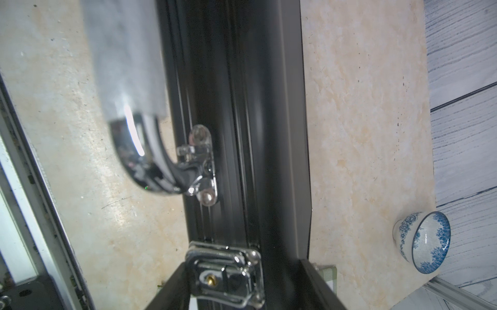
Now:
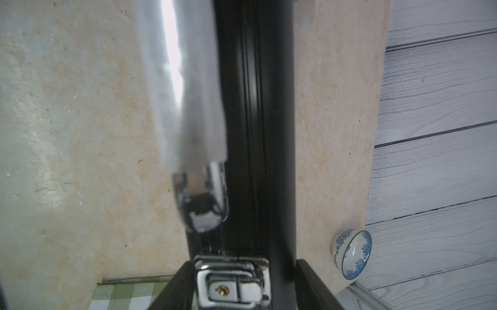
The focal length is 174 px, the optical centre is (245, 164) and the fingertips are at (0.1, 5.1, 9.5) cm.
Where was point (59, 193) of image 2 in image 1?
[118, 208]
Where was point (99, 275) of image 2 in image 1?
[158, 278]
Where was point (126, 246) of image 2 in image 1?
[177, 250]
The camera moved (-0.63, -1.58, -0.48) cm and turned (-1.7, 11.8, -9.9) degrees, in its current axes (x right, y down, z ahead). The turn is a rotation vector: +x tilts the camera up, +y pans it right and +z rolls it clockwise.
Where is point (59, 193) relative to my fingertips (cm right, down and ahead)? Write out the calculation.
Same point in image 1: (118, 208)
Lens distortion: small, but non-square pixels can throw off triangulation
Depth by eye ≈ 19.3 cm
Right of the camera ≈ -20.8 cm
Down from the camera ≈ 2.9 cm
Offset = (right, down, depth) − fingertips = (-20.8, 2.9, 19.3) − (0.1, 5.1, 9.5) = (-20.9, -2.2, 9.8) cm
Between the fingers? no
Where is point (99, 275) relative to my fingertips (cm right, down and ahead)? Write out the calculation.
Same point in image 1: (158, 278)
Lens distortion: small, but non-square pixels can throw off triangulation
Depth by eye ≈ 22.2 cm
Right of the camera ≈ -18.8 cm
Down from the camera ≈ 13.2 cm
Offset = (right, down, depth) − fingertips = (-18.8, 13.2, 22.2) − (0.1, 5.1, 9.5) = (-18.9, 8.1, 12.7) cm
Between the fingers? no
